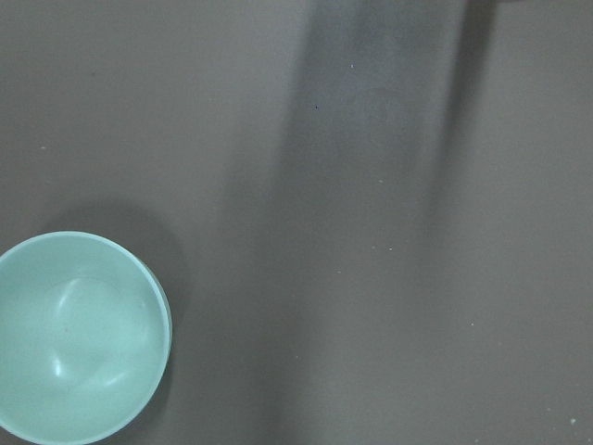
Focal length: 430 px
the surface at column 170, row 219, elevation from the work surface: 0 mm
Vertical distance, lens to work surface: 331 mm
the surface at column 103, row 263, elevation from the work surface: 23 mm
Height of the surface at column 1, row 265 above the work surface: 53 mm
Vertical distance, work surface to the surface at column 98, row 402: 18 mm
